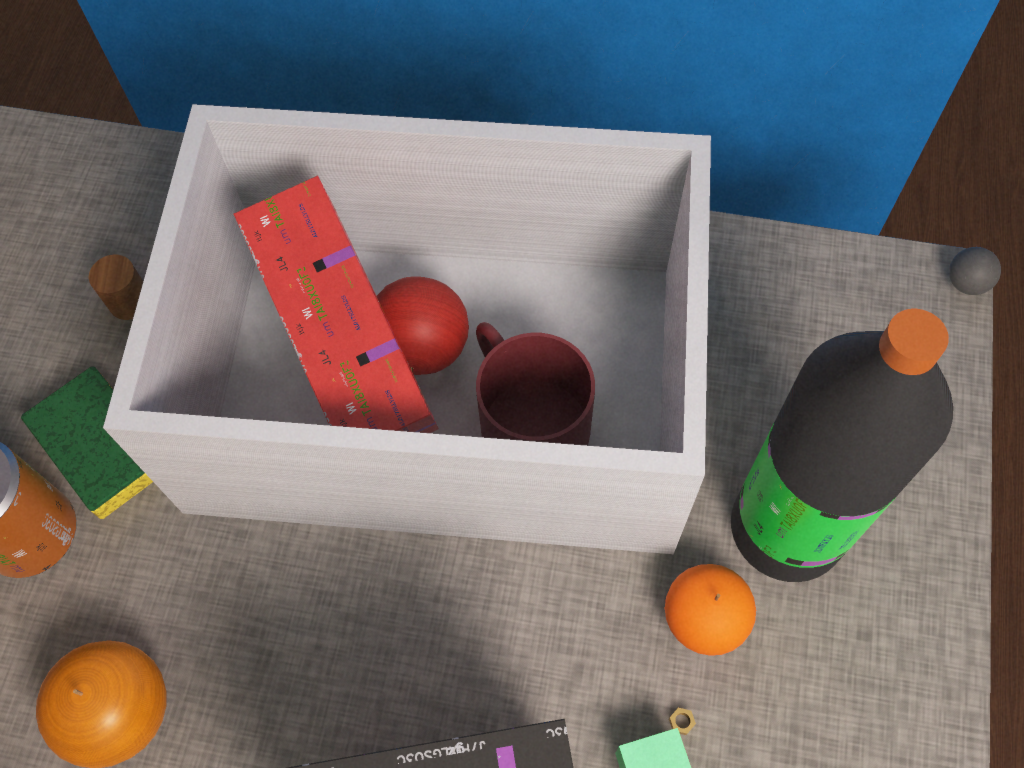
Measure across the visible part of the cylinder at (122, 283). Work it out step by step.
Real size: about 3.6 cm
Edges: (101, 299), (137, 273)
Size in pixels = sqrt((137 - 101)^2 + (299 - 273)^2) = 44 px
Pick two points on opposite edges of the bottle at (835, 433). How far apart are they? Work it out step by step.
Real size: about 8.8 cm
Edges: (789, 392), (900, 491)
Size in pixels = sqrt((900 - 789)^2 + (491 - 392)^2) = 149 px
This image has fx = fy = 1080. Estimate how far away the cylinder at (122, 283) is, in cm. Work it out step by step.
Depth = focal length * real size / size in pixels = 1080 * 3.6 / 44 = 88.4 cm
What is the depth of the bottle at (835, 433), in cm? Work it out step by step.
Depth = focal length * real size / size in pixels = 1080 * 8.8 / 149 = 63.8 cm
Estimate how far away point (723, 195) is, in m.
1.436
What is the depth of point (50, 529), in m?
0.791
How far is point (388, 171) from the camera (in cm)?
82.6
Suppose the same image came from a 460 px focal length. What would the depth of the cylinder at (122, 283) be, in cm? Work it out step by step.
Depth = focal length * real size / size in pixels = 460 * 3.6 / 44 = 37.6 cm
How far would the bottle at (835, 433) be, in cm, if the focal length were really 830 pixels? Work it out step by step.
Depth = focal length * real size / size in pixels = 830 * 8.8 / 149 = 49.0 cm
